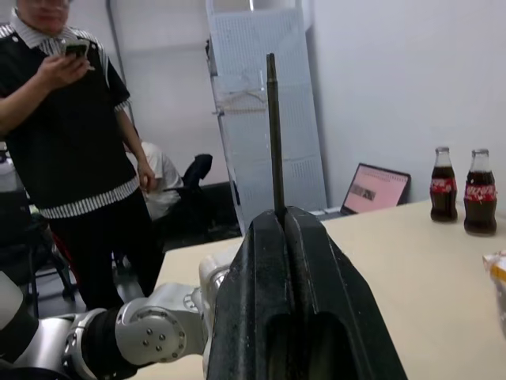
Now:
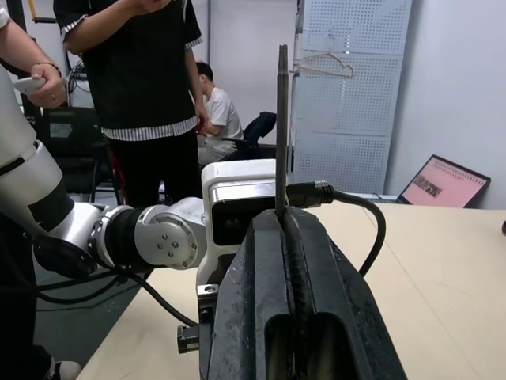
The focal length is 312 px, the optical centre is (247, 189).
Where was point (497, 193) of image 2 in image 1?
[418, 186]
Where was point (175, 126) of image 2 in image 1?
[116, 190]
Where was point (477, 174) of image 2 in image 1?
[399, 173]
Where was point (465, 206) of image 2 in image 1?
[397, 203]
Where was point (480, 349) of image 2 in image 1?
[446, 333]
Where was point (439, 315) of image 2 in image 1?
[407, 312]
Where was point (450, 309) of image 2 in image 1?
[413, 304]
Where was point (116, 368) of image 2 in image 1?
out of view
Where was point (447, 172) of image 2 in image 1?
[375, 176]
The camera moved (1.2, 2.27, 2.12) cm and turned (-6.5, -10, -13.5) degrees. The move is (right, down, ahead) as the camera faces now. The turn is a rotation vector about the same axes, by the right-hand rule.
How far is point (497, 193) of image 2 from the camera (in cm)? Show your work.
Same point in image 1: (418, 186)
Lens distortion: too large to triangulate
Depth by eye ≈ 90.7 cm
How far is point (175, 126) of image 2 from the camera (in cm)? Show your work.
Same point in image 1: (116, 190)
Lens distortion: small
With the camera's turn undone = (116, 190) rotated by (6.5, 10, 13.5) degrees = (182, 132)
Parallax in x = 182 - 175 = 7 px, too small to triangulate
Depth by eye ≈ 107.5 cm
